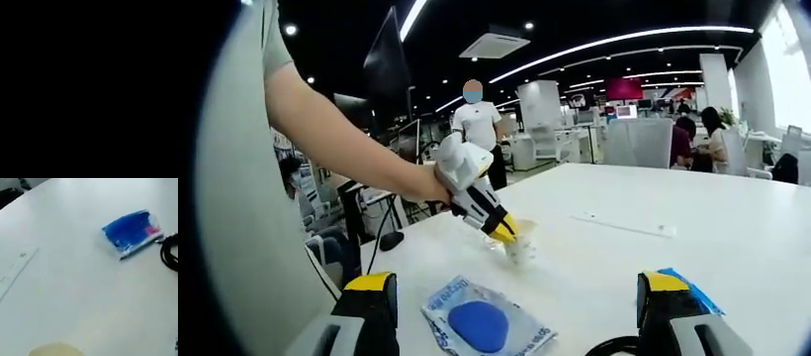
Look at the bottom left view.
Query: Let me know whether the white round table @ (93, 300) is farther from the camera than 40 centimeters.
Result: nope
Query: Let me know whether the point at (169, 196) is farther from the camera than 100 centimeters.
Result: nope
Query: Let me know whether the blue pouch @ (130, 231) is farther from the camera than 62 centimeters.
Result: nope
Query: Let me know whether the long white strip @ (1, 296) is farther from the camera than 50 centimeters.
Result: nope
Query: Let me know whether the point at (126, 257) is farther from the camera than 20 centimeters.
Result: yep
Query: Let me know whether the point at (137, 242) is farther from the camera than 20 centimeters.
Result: yep
